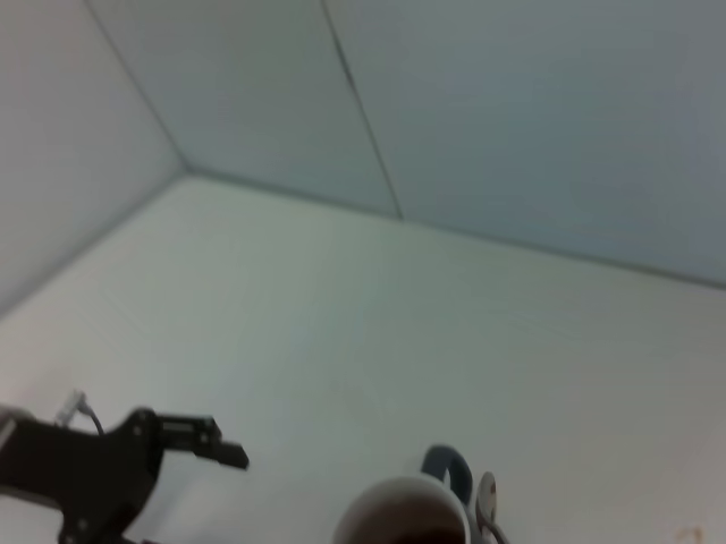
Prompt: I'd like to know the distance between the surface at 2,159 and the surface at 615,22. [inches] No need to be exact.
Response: 26

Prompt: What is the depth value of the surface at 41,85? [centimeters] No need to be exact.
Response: 77

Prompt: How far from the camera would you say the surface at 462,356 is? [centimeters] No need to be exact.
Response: 55

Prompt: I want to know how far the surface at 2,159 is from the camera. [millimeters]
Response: 763

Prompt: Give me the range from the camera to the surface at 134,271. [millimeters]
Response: 782

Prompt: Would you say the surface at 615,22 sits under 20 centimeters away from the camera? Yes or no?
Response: No.

